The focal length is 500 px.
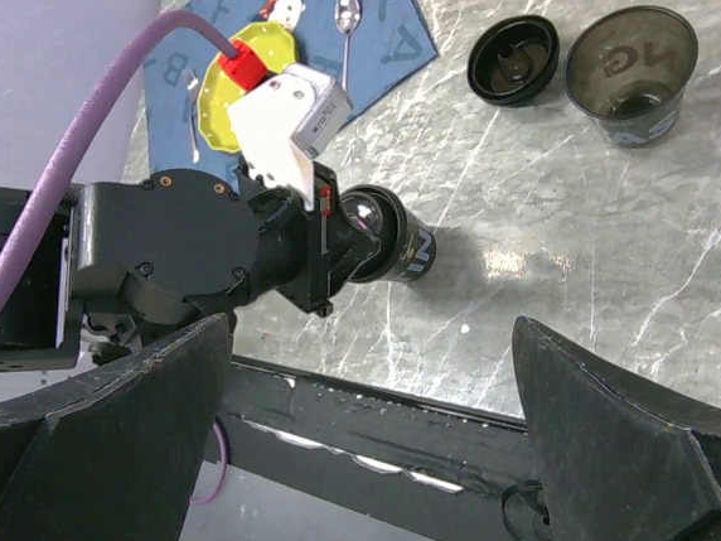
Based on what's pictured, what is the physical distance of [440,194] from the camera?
0.525 metres

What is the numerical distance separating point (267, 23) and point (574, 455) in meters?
0.739

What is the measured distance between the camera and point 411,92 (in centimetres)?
57.0

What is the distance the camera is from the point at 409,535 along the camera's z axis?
18.66 inches

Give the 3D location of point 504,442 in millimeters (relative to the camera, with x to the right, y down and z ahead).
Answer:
(130, 155, 441)

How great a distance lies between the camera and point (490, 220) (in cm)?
48.8

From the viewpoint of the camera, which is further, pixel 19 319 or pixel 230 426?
pixel 230 426

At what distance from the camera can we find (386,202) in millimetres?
431

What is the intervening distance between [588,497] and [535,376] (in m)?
0.038

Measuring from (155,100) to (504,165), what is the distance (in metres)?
0.646

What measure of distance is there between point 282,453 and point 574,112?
47.8 centimetres

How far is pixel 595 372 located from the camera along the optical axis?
0.096m

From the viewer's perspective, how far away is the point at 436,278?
510 millimetres

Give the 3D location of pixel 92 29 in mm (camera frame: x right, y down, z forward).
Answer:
(-468, -422, 883)

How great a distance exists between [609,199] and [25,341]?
0.431m

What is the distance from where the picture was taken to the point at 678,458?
6.3 centimetres

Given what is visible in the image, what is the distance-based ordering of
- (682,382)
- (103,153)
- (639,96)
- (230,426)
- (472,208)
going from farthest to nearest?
(103,153), (230,426), (472,208), (639,96), (682,382)

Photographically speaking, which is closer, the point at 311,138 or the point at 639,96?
the point at 311,138

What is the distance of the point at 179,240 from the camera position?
0.207 m

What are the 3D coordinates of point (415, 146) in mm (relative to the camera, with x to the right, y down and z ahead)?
(62, -139, 554)

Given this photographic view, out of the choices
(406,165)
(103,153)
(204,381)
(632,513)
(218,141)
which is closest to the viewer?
(632,513)

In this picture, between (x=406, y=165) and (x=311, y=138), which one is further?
(x=406, y=165)

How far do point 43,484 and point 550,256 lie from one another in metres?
0.437
